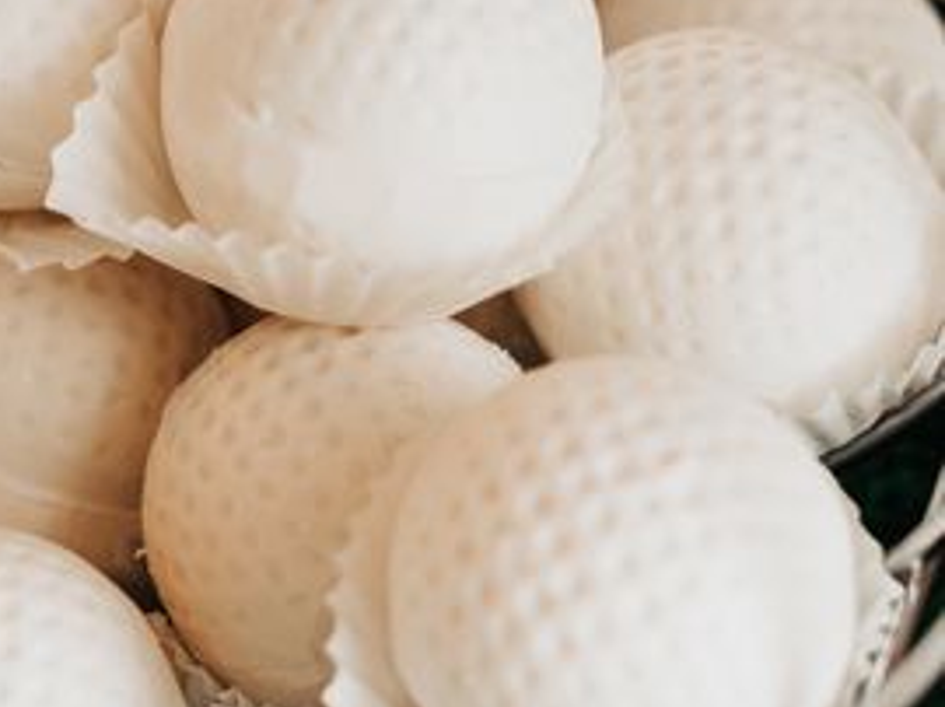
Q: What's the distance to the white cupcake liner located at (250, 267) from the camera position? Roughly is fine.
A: Looks like 0.40 metres.
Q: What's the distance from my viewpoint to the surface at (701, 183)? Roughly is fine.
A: Roughly 0.41 metres.
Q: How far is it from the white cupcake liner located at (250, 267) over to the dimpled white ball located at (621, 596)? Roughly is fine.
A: About 0.05 metres apart.
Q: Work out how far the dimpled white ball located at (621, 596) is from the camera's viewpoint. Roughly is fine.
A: I'd say 0.37 metres.
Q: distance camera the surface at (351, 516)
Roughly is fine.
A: Approximately 0.40 metres.
